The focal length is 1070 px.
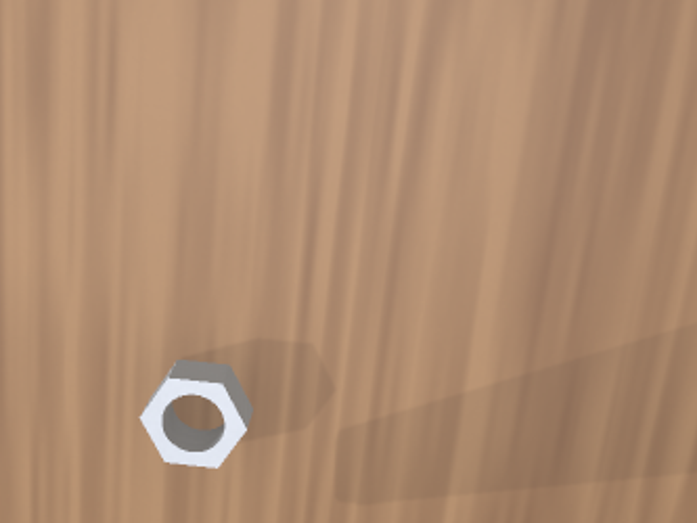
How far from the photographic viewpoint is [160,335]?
0.148 m

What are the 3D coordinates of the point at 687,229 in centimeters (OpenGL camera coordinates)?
(4.4, 0.4, -14.0)

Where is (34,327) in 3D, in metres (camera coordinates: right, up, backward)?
(-0.044, -0.009, -0.149)

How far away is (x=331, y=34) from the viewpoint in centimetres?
13.5

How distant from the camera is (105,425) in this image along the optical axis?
0.502 feet

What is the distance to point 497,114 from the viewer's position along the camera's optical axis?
137 mm

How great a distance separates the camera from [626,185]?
139mm

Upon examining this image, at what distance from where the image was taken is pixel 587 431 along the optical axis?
149 mm

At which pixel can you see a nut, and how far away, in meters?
(187, 438), 0.149 meters

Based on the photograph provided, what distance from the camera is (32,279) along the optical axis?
0.482 feet

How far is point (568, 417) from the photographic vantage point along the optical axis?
149mm
